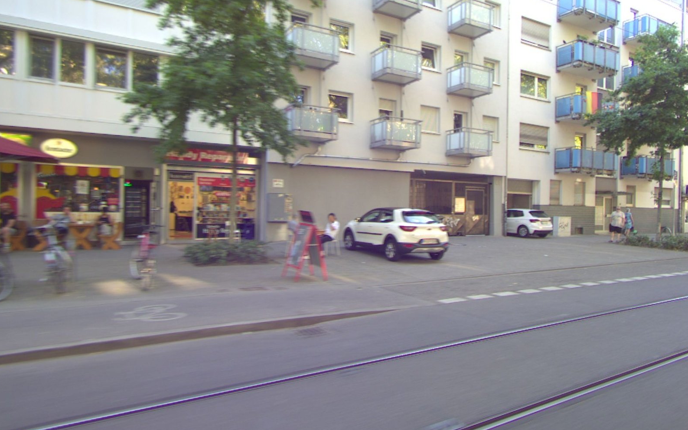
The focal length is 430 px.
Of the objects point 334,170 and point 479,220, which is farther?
point 479,220

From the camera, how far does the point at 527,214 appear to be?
2179cm

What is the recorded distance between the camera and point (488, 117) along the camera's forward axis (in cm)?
2157

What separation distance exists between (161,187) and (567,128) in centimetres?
2208

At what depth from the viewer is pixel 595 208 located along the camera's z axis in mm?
26879

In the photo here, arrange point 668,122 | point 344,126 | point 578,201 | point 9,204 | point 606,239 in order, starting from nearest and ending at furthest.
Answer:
1. point 9,204
2. point 344,126
3. point 668,122
4. point 606,239
5. point 578,201

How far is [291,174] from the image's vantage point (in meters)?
16.5

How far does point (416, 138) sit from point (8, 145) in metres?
13.5

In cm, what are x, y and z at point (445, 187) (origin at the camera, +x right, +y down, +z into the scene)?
(607, -156, 2550)

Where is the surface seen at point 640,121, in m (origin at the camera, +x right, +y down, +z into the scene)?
(12.74, -3.87, 18.43)

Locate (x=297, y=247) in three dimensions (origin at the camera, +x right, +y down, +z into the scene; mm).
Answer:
(-956, 635, 8761)

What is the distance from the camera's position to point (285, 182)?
53.8 ft

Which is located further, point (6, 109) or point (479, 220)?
point (479, 220)

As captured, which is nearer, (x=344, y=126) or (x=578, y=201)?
(x=344, y=126)

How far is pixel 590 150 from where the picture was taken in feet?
77.6

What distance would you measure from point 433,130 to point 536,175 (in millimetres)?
7646

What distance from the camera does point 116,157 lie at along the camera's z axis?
1439 centimetres

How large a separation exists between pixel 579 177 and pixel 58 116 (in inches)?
1022

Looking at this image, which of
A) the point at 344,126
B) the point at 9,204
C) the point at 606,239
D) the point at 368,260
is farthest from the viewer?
the point at 606,239

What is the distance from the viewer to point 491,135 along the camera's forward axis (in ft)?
71.1

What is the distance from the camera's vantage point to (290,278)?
27.7ft

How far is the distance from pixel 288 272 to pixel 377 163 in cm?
998

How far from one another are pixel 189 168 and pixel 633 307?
1375 cm
